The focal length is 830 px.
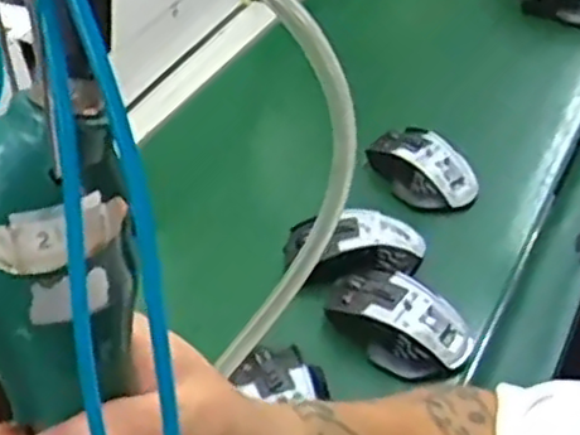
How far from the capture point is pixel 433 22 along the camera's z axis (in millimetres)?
1168

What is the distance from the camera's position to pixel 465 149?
1319mm

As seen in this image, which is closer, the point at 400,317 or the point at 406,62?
the point at 400,317

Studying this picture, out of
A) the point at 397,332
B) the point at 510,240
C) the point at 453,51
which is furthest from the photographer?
the point at 510,240

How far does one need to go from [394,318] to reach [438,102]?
28.90 inches

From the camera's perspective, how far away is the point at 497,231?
1.393 m

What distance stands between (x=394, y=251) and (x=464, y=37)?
569mm

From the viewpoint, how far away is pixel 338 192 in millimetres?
305

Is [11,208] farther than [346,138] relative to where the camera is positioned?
No

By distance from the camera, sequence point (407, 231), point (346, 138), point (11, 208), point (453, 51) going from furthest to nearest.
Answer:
point (453, 51) > point (407, 231) > point (346, 138) > point (11, 208)

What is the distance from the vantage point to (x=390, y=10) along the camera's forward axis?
1191mm

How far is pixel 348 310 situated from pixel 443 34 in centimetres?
65.3

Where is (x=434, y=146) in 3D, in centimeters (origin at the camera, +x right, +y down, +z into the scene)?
(13.6, -6.6, 77.6)

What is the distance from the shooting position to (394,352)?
622 mm

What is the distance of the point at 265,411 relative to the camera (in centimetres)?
31.5

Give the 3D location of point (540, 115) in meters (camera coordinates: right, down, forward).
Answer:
(0.363, -0.148, 1.190)

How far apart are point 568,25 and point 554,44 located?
0.129 ft

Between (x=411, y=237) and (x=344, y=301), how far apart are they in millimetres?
100

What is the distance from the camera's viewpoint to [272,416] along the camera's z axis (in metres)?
0.318

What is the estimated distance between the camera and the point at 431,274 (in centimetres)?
146.9

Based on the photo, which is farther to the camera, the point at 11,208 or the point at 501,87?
the point at 501,87

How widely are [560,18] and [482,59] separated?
0.143 m

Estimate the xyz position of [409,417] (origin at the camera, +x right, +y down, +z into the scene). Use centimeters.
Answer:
(5.9, 9.9, 40.9)
